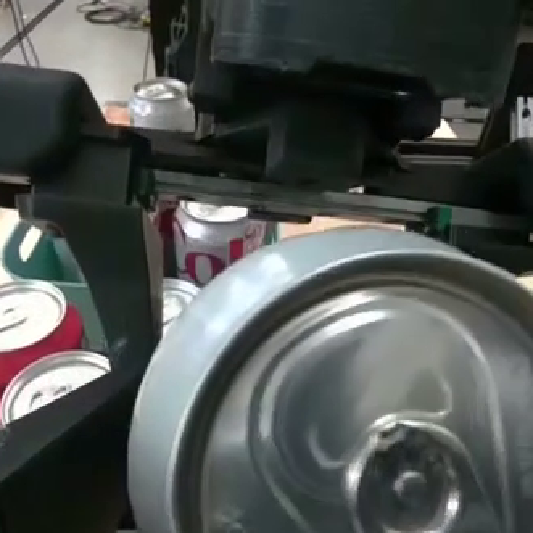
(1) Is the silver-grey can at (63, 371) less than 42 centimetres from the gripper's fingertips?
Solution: Yes.
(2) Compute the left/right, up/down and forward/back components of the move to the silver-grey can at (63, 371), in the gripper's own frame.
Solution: 11.2 centimetres to the left, then 6.3 centimetres down, then 12.3 centimetres forward.
